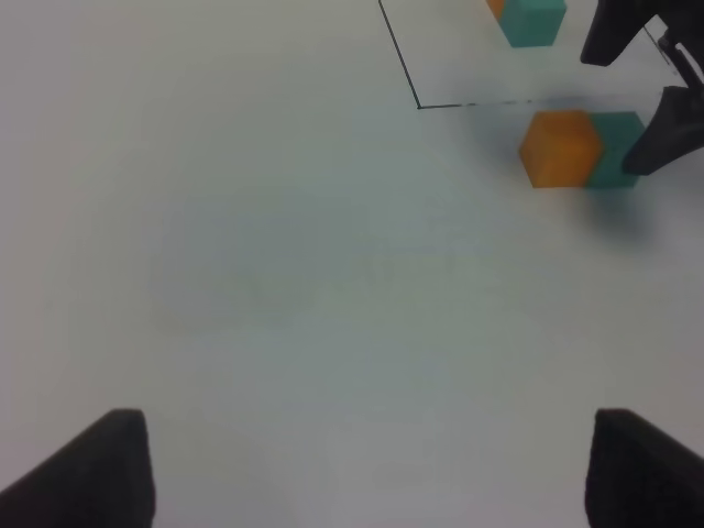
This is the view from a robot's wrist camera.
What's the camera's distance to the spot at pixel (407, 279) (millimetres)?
430 mm
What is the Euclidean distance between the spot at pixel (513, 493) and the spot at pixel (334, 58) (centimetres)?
37.3 cm
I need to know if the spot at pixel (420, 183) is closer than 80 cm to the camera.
yes
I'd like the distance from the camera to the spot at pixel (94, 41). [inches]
21.4 in
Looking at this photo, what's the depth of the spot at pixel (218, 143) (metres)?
0.488 m
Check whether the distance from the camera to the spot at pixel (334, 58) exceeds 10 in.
yes
